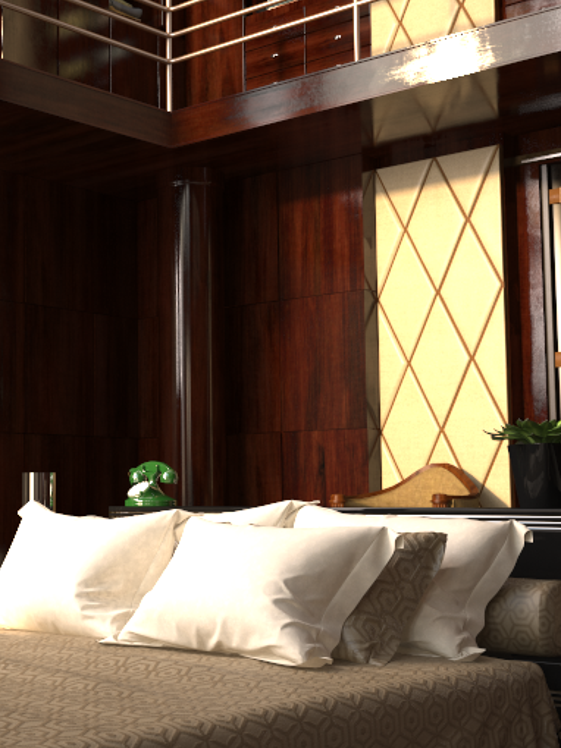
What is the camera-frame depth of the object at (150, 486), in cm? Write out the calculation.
Edges: (129, 478), (177, 478)
Actual span across the view ≈ 14.0 cm
Apparent span = 177 - 129 = 48 px
Focal length ≈ 1300 px
Distance from the camera = focal length · actual span / apparent span = 1300 · 14.0 / 48 = 379.2 cm
